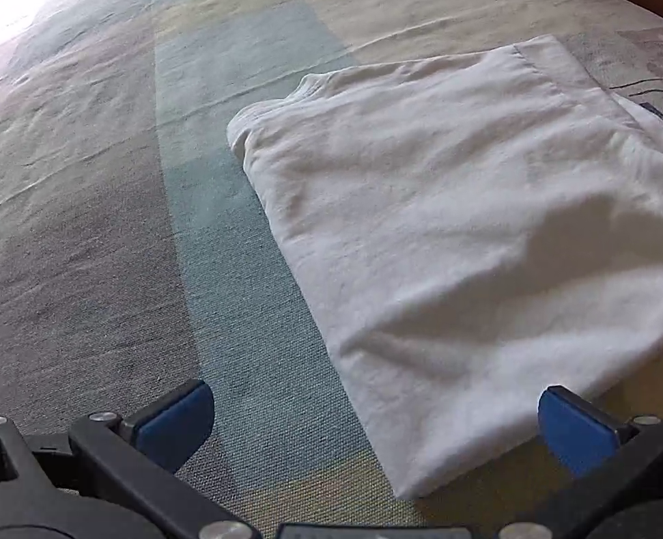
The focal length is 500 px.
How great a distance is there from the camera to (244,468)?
20.7 centimetres

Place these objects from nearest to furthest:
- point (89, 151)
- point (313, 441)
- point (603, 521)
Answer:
1. point (603, 521)
2. point (313, 441)
3. point (89, 151)

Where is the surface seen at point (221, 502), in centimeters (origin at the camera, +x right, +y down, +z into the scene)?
(-4.9, 9.9, 19.9)

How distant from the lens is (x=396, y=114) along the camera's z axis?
0.993 ft

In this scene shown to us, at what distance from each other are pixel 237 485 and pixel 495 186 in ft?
0.618

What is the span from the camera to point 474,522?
0.580 ft

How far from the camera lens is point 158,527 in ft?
0.206

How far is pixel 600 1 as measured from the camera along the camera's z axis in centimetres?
42.3

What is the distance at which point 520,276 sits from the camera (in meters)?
0.216

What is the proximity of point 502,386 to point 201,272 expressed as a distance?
6.79 inches

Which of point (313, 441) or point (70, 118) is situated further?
point (70, 118)

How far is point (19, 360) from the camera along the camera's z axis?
0.265 metres

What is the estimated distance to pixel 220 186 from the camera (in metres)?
0.321

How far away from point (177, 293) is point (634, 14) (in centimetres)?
49.1

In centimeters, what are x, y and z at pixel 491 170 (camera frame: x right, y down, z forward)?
(8.4, -5.2, 25.5)

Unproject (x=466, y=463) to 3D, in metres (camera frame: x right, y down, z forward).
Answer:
(0.050, 0.073, 0.176)

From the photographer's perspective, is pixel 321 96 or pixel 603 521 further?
pixel 321 96

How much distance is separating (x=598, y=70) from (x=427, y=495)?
0.332m

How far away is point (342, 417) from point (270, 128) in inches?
7.22

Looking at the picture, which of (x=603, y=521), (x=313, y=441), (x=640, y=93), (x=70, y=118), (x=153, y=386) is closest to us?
(x=603, y=521)

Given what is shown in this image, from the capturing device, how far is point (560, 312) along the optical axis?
20.7 cm

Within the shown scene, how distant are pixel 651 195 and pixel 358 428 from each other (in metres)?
0.185

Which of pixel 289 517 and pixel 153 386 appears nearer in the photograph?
pixel 289 517
